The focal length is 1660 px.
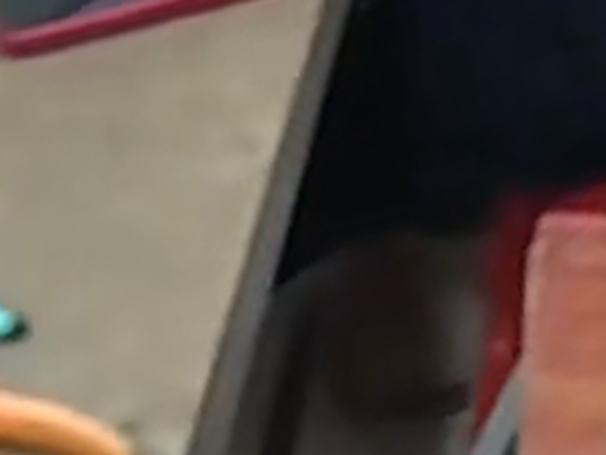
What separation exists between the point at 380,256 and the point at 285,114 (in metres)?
0.75

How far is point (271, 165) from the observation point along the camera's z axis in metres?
0.75

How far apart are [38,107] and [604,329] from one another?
0.28m

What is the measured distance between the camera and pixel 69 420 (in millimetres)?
591

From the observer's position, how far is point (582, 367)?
705 mm

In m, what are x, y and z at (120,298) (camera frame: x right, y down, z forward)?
(-0.074, 0.029, 0.678)

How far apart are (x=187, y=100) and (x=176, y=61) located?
0.04m

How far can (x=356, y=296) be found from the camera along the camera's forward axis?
1.52 m

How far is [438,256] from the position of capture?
4.993 feet

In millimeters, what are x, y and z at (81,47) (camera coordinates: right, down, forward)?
(-112, -91, 831)

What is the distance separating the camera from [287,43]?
0.82 m

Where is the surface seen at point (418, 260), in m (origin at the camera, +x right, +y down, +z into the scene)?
(0.103, 0.030, 1.522)

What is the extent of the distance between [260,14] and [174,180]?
0.449 ft

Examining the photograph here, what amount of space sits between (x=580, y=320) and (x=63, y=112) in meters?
0.26

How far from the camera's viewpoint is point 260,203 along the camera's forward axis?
2.386ft

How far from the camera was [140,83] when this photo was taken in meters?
0.81

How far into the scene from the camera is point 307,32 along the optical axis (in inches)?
32.74
